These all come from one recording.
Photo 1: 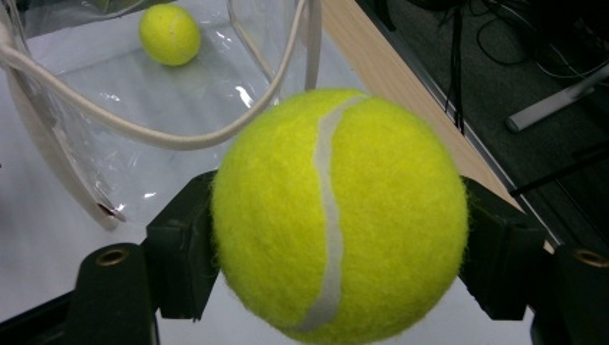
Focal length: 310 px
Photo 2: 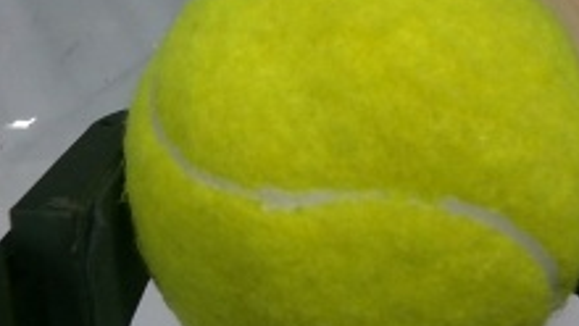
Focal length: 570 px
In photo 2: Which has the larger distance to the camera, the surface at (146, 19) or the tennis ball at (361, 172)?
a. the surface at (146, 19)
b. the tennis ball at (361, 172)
a
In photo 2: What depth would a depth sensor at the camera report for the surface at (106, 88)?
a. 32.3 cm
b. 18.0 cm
a
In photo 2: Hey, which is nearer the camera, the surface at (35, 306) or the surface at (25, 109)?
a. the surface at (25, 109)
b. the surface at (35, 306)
b
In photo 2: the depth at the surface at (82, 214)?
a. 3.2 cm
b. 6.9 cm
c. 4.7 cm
b
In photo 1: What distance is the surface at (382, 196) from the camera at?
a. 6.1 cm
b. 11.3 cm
a
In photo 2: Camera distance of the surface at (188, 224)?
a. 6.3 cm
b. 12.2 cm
a
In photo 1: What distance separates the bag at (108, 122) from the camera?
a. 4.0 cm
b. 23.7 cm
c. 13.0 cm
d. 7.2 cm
c
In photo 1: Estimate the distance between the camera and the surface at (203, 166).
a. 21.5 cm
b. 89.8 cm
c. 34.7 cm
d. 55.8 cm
c
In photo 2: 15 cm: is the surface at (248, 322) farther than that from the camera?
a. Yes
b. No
b
